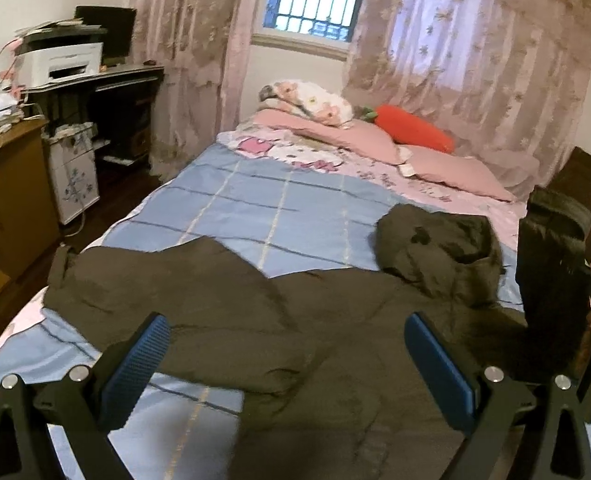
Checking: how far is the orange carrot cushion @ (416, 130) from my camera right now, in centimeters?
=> About 133.6cm
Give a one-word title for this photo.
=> Bedroom
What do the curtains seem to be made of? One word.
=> Fabric
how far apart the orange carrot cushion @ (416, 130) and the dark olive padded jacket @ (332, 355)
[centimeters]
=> About 136.4cm
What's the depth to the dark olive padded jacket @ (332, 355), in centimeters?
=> About 34.6cm
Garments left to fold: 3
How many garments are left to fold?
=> There are 3 garments left to fold.
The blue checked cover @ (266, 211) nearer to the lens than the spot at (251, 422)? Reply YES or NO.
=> NO
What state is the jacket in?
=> Spread out, unfolded
